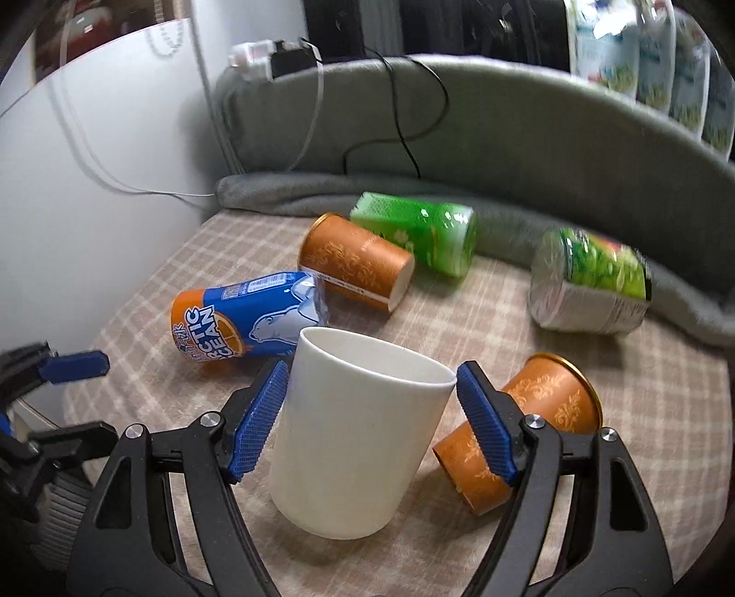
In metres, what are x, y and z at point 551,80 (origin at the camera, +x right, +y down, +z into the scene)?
(0.166, -0.192, 0.162)

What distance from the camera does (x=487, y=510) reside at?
9.8 cm

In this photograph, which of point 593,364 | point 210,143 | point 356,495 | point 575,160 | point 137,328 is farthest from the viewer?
point 210,143

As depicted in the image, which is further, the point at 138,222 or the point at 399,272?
the point at 138,222

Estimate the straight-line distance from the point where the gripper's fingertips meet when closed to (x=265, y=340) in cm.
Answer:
9.4

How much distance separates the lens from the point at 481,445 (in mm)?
80

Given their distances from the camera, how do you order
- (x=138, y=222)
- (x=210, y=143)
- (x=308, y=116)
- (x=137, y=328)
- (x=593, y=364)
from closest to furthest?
(x=593, y=364)
(x=137, y=328)
(x=308, y=116)
(x=138, y=222)
(x=210, y=143)

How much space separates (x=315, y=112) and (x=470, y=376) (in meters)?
0.35

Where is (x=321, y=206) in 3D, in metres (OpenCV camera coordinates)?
(-0.062, -0.107, 0.347)

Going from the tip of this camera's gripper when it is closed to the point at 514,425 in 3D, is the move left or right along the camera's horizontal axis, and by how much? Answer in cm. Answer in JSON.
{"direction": "right", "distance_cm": 4.2}

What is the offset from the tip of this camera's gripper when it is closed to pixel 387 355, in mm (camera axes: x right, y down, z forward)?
(8, -2, 20)

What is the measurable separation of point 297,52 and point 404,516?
488mm

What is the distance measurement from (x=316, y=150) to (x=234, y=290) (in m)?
0.25

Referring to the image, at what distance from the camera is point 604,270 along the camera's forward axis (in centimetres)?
15.0

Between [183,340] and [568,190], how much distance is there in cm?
37.3

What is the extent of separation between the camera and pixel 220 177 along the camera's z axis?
18.06 inches

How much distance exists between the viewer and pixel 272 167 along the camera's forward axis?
40.7 centimetres

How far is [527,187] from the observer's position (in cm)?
24.6

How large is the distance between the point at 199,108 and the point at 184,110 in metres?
0.03

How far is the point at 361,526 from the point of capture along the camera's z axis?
91 millimetres

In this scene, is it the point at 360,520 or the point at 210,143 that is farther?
the point at 210,143

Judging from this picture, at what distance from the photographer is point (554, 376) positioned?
0.12m

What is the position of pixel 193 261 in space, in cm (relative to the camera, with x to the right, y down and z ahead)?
(-24.5, -4.2, 33.7)

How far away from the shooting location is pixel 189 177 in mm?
401

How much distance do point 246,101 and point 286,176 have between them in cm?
15.0

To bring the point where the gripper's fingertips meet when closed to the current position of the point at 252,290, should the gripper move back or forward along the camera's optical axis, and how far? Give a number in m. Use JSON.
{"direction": "forward", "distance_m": 0.061}

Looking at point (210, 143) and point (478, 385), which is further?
point (210, 143)
